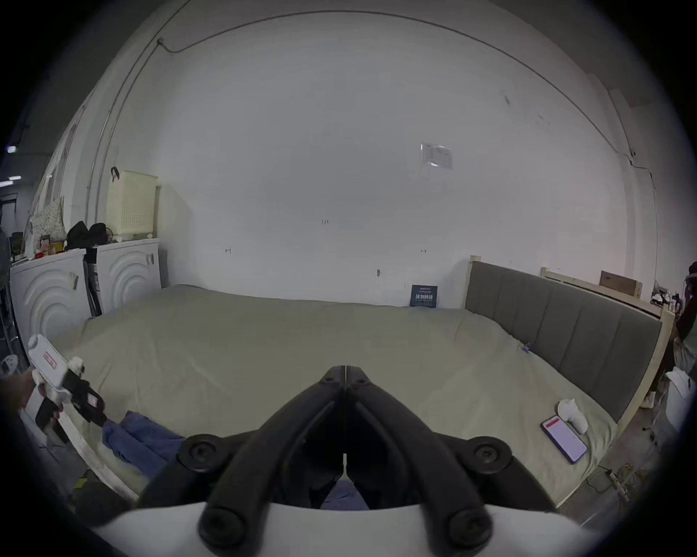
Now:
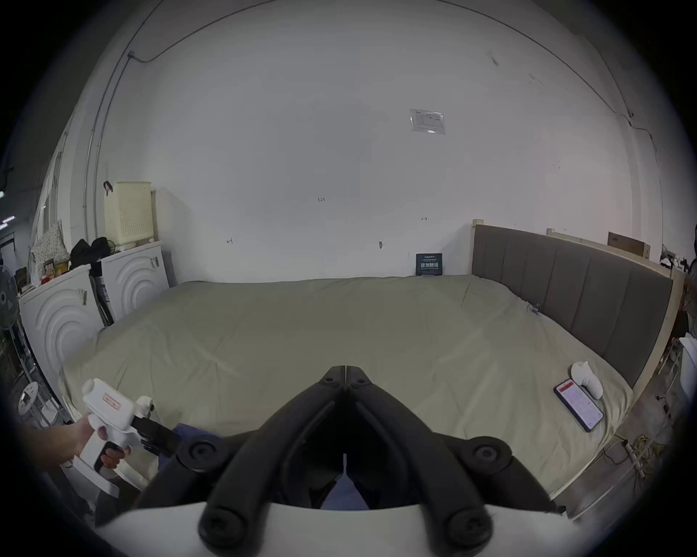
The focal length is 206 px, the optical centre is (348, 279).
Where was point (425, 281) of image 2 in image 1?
[419, 312]
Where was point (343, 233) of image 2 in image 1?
[343, 257]
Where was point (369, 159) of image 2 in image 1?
[376, 187]
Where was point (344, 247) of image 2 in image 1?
[342, 271]
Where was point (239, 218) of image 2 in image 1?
[240, 228]
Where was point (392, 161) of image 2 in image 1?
[398, 191]
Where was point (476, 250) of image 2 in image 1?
[471, 286]
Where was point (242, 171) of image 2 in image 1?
[250, 182]
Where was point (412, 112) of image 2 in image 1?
[423, 145]
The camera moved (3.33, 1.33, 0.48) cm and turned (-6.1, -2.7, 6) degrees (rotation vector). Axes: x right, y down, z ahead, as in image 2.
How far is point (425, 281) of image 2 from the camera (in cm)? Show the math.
In image 1: (419, 312)
Lens distortion: small
Without the rotation = (419, 312) rotated by (6.1, 2.7, -6) degrees = (431, 282)
Shift in x = 431 - 425 = 6 px, too small to triangulate
Depth by eye ~ 104.0 cm
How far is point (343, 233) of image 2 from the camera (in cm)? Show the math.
In image 1: (343, 257)
Lens distortion: small
Without the rotation = (343, 257) rotated by (6.1, 2.7, -6) degrees = (349, 235)
Shift in x = 349 - 343 = 6 px, too small to triangulate
Depth by eye ~ 117.2 cm
